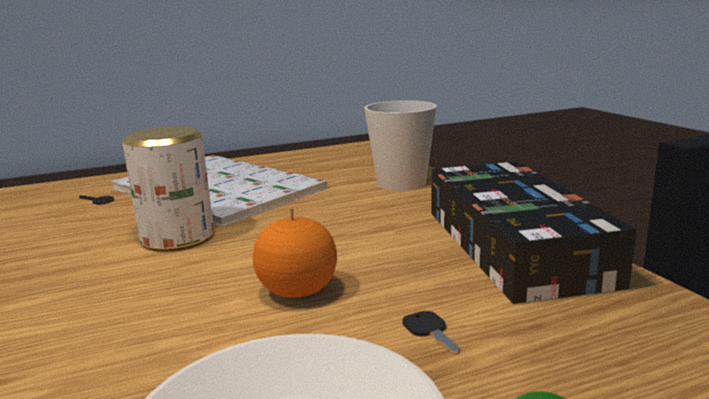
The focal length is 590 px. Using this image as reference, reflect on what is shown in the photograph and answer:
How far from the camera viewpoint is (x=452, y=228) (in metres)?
0.574

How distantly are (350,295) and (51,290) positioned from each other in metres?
0.257

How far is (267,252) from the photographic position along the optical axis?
444 millimetres

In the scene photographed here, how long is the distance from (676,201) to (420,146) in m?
1.591

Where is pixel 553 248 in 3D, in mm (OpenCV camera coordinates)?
(148, 36, 438)

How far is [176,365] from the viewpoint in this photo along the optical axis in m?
0.388

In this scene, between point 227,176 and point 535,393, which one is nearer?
point 535,393

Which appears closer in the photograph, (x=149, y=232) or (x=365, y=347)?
(x=365, y=347)

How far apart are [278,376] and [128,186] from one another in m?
0.482

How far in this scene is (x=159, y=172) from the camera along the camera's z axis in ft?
1.783

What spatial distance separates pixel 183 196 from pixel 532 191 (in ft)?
1.075

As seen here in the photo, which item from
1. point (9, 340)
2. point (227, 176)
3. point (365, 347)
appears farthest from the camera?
point (227, 176)

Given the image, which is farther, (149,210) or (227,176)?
(227,176)

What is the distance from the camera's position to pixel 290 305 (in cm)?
46.0

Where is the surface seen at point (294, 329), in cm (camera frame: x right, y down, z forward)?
(-4.3, 9.4, 42.5)

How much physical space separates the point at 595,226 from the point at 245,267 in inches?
11.70

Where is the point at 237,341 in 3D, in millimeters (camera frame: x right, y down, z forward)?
(-82, 100, 413)

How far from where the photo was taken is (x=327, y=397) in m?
0.344

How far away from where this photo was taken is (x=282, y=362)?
1.185ft

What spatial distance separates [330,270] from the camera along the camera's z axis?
0.457 metres

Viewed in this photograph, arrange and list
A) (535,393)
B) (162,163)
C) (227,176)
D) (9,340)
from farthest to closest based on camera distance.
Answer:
(227,176), (162,163), (9,340), (535,393)

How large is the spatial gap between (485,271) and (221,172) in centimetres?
42.9

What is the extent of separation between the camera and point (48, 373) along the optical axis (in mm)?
386
